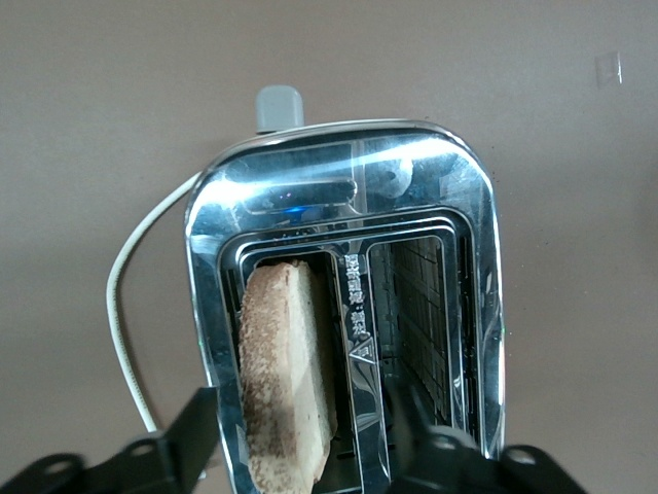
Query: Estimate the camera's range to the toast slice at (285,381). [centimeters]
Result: 14.7 centimeters, roughly.
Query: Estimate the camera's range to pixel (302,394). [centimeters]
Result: 16.1 centimeters, roughly.
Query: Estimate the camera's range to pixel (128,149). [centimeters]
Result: 33.5 centimeters, roughly.
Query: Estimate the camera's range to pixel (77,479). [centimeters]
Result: 10.0 centimeters, roughly.
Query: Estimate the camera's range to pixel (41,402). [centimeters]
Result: 36.8 centimeters, roughly.
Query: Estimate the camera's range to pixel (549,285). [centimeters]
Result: 40.0 centimeters, roughly.
